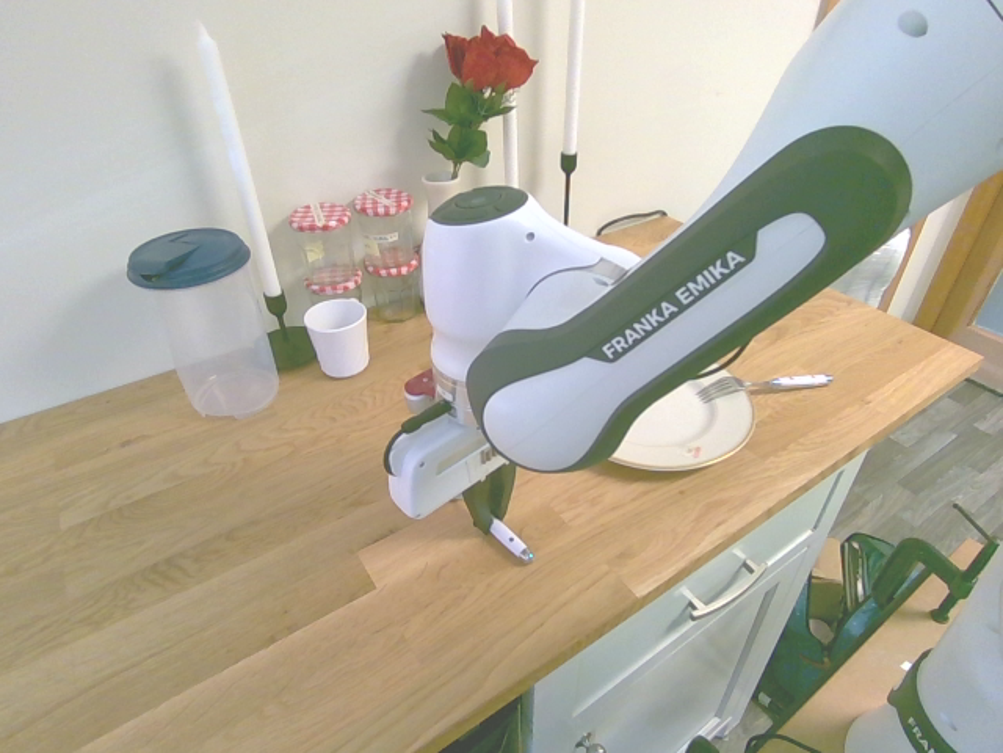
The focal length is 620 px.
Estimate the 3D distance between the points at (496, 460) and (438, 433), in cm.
8.1
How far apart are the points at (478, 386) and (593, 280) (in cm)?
10.4
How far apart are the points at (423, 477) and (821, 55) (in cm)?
37.7
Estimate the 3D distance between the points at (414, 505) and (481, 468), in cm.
7.2
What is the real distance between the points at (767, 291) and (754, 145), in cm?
6.7
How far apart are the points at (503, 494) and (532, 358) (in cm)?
30.1
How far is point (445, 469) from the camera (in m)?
0.514
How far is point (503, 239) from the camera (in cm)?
40.3
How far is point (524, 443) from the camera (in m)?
0.355
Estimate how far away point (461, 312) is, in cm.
43.1
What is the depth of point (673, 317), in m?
0.297
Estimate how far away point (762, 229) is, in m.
0.268
